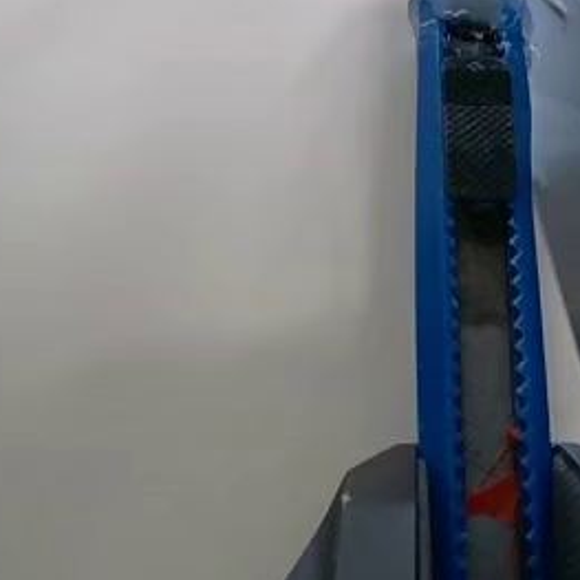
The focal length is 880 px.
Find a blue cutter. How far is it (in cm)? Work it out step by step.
Location: (486, 439)
Endpoints: (418, 421), (548, 414)
Size in pixels = √((548 - 418)² + (421 - 414)²) = 130 px
True size ≈ 1.5 cm
Distance from the camera = focal length · true size / size in pixels = 880 · 1.5 / 130 = 10.2 cm
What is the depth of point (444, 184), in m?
0.111
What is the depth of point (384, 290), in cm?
12.8
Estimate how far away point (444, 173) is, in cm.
11.2
